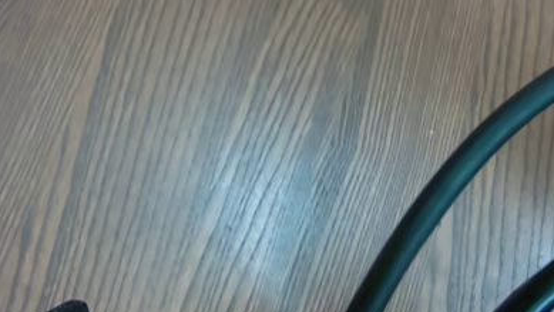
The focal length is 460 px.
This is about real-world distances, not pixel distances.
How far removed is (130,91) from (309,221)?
16.6 centimetres

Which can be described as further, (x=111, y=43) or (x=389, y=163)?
(x=111, y=43)

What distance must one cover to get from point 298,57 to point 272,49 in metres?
0.02

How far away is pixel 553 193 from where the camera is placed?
1.035 ft

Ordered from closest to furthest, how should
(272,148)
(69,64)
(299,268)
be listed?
(299,268)
(272,148)
(69,64)

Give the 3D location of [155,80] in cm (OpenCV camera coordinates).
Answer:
(-9.1, -5.7, 36.0)

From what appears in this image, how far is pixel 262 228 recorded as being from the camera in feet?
1.07

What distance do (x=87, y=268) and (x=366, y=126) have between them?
0.727 ft

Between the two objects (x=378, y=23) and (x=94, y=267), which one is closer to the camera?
(x=94, y=267)

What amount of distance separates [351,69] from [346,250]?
0.14 metres

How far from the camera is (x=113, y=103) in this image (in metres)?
0.36

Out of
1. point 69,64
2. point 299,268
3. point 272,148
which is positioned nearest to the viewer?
point 299,268

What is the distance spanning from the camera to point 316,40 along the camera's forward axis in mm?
357

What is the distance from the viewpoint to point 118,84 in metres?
0.36

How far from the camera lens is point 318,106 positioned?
1.132ft

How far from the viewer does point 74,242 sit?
0.34 metres

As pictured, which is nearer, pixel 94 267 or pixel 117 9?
pixel 94 267

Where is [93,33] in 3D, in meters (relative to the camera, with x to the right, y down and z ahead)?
(-0.142, -0.095, 0.373)

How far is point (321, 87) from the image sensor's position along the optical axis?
0.35m

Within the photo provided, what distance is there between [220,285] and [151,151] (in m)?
0.11

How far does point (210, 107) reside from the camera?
35.2 centimetres

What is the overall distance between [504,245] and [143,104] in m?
0.28

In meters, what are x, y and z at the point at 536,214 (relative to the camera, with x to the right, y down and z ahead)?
(0.184, 0.041, 0.313)
